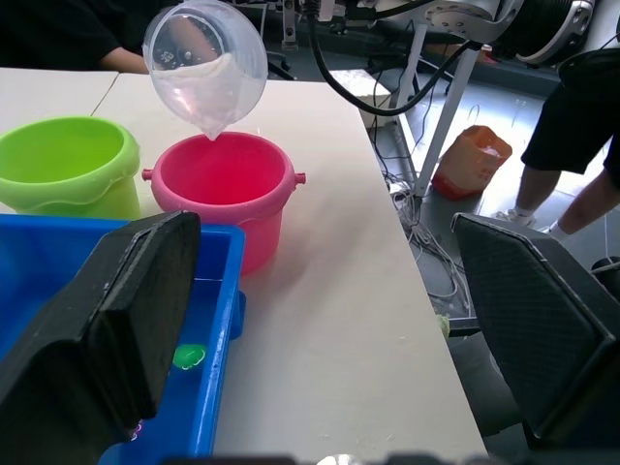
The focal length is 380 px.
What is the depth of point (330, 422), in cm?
25.1
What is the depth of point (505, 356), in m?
0.08
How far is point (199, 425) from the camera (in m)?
0.18
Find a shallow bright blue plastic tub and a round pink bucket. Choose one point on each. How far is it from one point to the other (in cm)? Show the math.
Shallow bright blue plastic tub: pixel (44, 249), depth ≈ 28.3 cm
Round pink bucket: pixel (235, 178), depth ≈ 36.8 cm
Gap across the image ≈ 14.3 cm
Depth gap = 36.8 - 28.3 = 8.5 cm
Straight-line distance = √(gap across the image² + depth gap²) = √(14.3² + 8.5²) = 16.6 cm
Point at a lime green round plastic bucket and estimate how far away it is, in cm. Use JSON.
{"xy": [91, 178], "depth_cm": 29.9}
